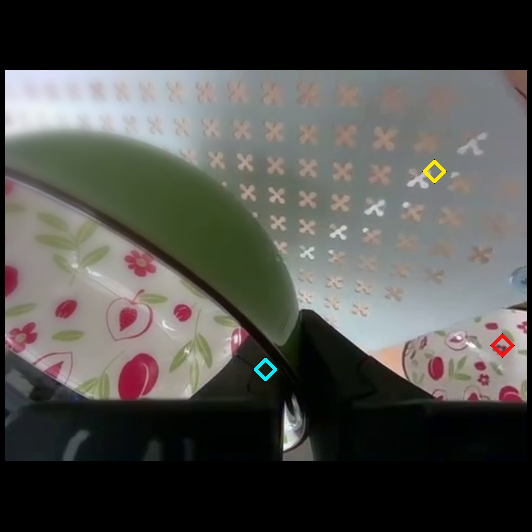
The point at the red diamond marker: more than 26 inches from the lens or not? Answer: no
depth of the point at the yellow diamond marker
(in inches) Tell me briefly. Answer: Depth: 3.9 inches.
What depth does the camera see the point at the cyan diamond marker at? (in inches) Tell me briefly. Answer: 2.7 inches or so.
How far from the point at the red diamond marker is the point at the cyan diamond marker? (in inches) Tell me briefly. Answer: ~11.1 inches
